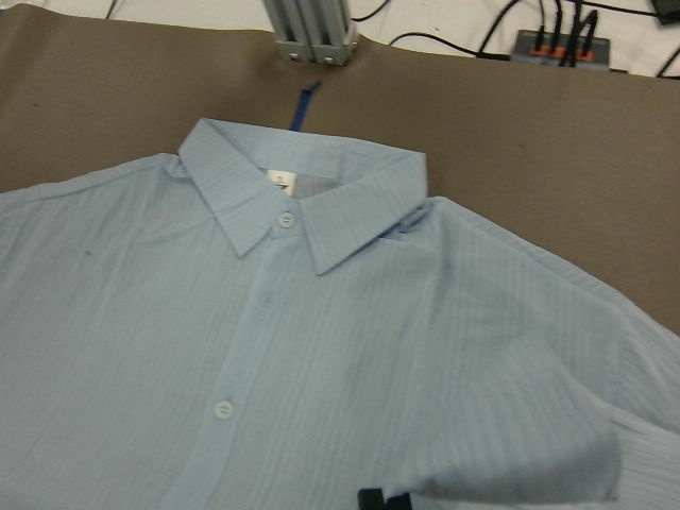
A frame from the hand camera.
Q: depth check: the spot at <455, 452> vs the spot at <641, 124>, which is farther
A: It would be the spot at <641, 124>.
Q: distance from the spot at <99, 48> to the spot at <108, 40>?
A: About 12 millimeters.
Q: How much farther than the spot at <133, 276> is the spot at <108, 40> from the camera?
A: About 108 millimeters.
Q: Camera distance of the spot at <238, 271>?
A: I'd estimate 383 millimeters.
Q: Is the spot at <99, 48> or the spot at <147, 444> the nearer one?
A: Should be the spot at <147, 444>.
